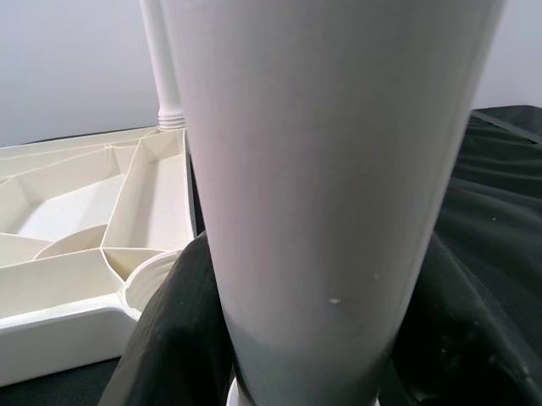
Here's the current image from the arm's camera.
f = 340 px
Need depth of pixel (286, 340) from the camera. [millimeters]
55 millimeters

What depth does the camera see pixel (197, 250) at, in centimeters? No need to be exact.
7 centimeters

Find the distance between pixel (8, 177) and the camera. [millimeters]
317 millimeters

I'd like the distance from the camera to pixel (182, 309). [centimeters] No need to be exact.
6 centimeters

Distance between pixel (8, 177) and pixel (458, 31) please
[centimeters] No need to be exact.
38 centimeters

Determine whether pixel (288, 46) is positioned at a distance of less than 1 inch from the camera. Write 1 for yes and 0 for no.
0

